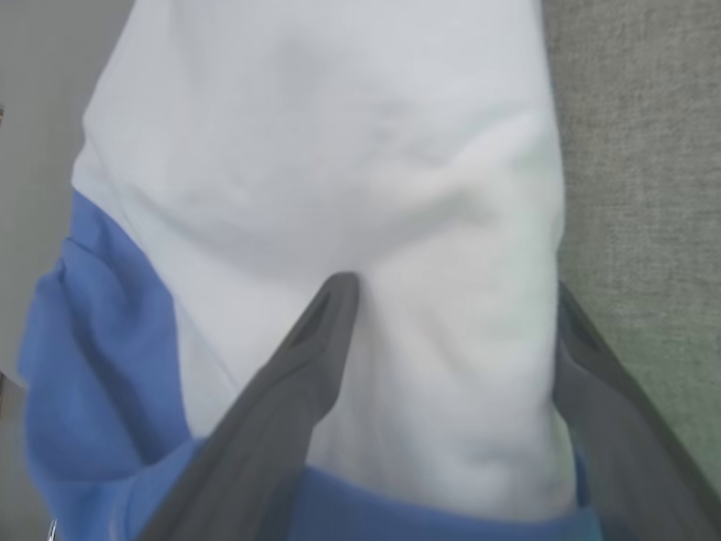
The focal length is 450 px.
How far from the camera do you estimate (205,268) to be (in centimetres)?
13.8

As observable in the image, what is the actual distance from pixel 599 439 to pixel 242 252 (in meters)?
0.098

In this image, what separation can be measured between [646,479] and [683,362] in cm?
4.1

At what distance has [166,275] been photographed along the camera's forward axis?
14.4 cm

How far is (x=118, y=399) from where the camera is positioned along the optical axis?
14.9 cm

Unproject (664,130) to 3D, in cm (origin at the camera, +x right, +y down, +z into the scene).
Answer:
(6.6, -3.0, 8.8)

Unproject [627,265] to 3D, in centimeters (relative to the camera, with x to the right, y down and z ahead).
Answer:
(6.0, -0.1, 9.4)

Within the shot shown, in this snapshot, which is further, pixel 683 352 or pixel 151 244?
pixel 151 244

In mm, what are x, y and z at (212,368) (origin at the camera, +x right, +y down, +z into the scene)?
(-41, 28, 140)

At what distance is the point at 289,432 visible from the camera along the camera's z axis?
0.257ft

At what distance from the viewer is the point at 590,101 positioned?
99 mm

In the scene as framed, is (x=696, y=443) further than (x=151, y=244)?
No

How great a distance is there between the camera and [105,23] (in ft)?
0.959

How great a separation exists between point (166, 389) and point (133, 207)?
0.056 m

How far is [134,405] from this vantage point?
5.87 inches

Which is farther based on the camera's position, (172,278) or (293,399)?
(172,278)

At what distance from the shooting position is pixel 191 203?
134 mm

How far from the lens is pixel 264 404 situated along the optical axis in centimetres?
7.5

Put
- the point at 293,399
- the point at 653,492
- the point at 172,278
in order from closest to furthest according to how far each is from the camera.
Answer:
1. the point at 653,492
2. the point at 293,399
3. the point at 172,278

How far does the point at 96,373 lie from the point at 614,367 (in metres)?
0.145

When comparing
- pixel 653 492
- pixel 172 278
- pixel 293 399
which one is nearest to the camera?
pixel 653 492

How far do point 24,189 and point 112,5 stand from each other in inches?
6.68

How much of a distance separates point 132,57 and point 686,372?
18.0cm
